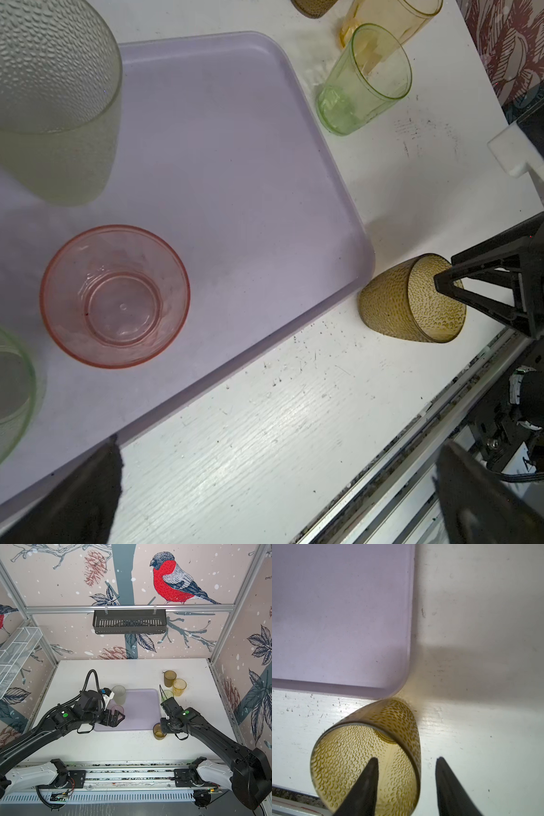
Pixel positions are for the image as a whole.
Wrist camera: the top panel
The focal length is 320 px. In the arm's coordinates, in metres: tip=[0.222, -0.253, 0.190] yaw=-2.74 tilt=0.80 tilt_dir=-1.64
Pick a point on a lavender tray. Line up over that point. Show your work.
Lavender tray: pixel (243, 168)
Going straight down, the gripper lands at: (179, 396)
Gap right in the image ≈ 0.048 m
Gap up in the image ≈ 0.189 m
Image right, in the arm's axes = (cos(yaw), sin(yaw)) = (cos(-2.74), sin(-2.74)) = (-0.920, -0.391)
Image up, in the arm's axes = (-sin(yaw), cos(yaw)) = (0.391, -0.920)
Move = gap right × image right + gap up × image up = 0.048 × (-0.920, -0.391) + 0.189 × (0.391, -0.920) = (0.030, -0.193) m
Goal = tip + move = (0.222, -0.253) + (0.030, -0.193) = (0.252, -0.446) m
Distance to move = √(0.030² + (-0.193)²) = 0.195 m
Lined up to begin with (within 0.02 m)? 0.195 ≥ 0.02, so no
